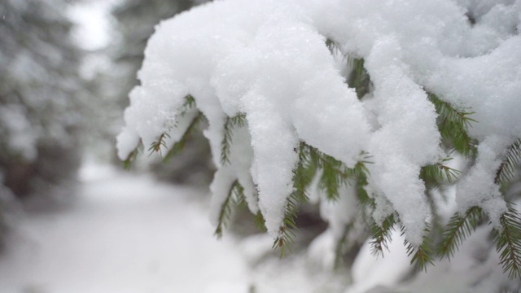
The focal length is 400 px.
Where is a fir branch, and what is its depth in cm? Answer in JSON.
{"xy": [296, 197], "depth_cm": 29.3}
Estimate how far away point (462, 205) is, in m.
0.288
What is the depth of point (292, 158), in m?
0.269
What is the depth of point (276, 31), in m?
0.302
